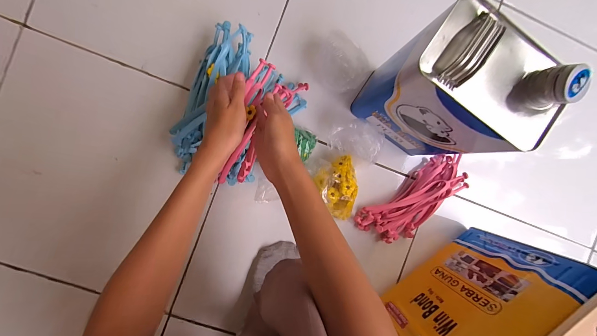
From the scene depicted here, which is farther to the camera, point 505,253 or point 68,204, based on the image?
point 68,204

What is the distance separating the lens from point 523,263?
0.386 m

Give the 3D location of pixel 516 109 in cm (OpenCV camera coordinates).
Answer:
(24.2, -6.5, 29.2)

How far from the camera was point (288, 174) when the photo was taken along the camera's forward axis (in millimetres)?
291

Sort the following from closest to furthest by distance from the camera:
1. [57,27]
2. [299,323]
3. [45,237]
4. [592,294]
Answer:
[299,323]
[592,294]
[57,27]
[45,237]

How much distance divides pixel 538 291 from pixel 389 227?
0.215m

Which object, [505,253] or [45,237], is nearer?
[505,253]

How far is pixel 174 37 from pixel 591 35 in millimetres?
1086

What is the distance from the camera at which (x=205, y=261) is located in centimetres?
49.3

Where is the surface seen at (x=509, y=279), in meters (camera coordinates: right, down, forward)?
(0.299, 0.158, 0.375)

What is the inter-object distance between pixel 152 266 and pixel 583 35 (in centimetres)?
118.9

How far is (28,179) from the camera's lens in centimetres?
50.3

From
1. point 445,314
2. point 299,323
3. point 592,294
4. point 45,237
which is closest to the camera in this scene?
point 299,323

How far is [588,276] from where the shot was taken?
32.0 centimetres

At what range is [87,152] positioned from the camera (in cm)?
53.8

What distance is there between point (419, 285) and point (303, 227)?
1.033ft

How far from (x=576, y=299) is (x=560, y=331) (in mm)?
47

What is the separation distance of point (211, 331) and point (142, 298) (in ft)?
0.998

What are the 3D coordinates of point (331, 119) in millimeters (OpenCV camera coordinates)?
(63, -94, 509)

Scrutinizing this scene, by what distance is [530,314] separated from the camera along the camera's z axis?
317 millimetres

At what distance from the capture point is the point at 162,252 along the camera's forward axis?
27.1 cm

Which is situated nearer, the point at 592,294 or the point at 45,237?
the point at 592,294

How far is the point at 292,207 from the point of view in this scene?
291 mm
